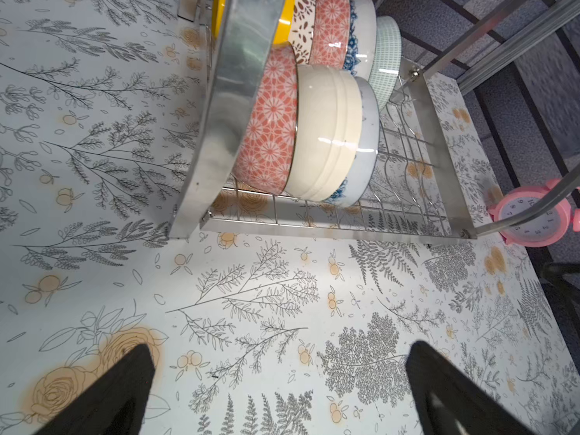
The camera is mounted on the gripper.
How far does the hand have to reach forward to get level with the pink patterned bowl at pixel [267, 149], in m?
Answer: 0.115 meters more.
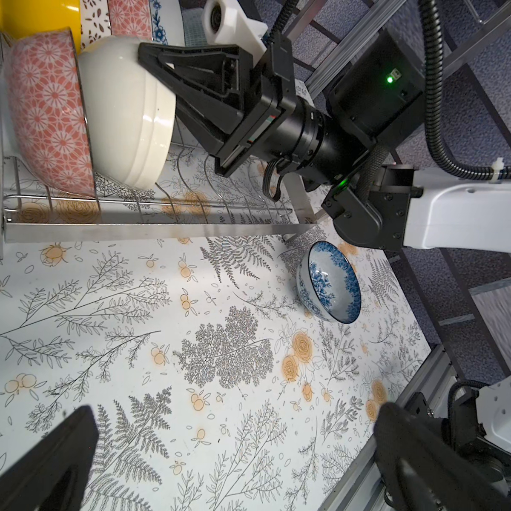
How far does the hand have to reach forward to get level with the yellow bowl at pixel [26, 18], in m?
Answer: 0.220 meters more.
